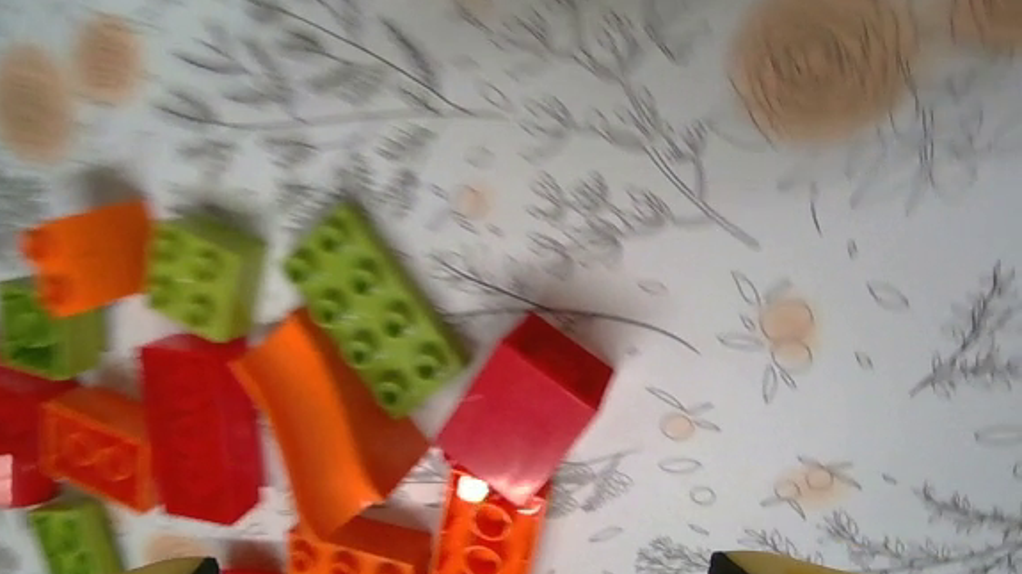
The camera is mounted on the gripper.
Q: As a shutter curtain closes across the frame starting from the left, which is hidden last, the glossy red brick seen at (207, 448) or the light green brick seen at (388, 331)?
Options: the light green brick | the glossy red brick
A: the light green brick
Q: Splitting the image with a vertical line between the light green brick seen at (388, 331) and the glossy red brick seen at (207, 448), is the light green brick seen at (388, 331) in the right or left part?
Options: right | left
A: right
